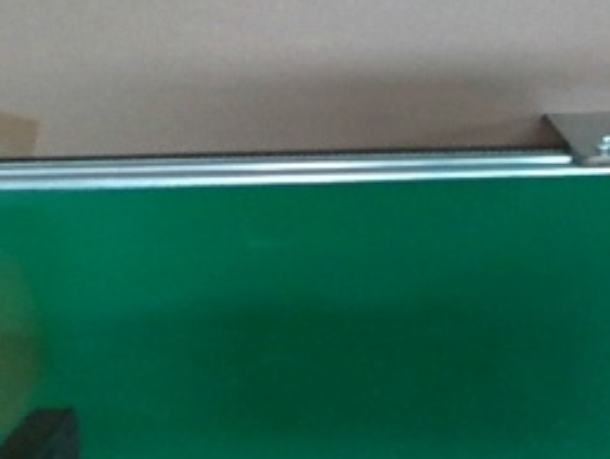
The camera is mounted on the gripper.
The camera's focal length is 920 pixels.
How far into the scene is the spot at <552, 176>, counting from the camera? (Unit: millimeters) Digits only. Answer: 232
How far into the scene is the spot at <83, 304>, counting from the camera? (Unit: millimeters) Digits only. Answer: 260
How far into the scene is the spot at <204, 124>, counting from the camera? (Unit: millimeters) Digits only. Answer: 316
How far into the scene is the spot at <72, 391>, counting from the camera? (Unit: millimeters) Digits only. Answer: 268
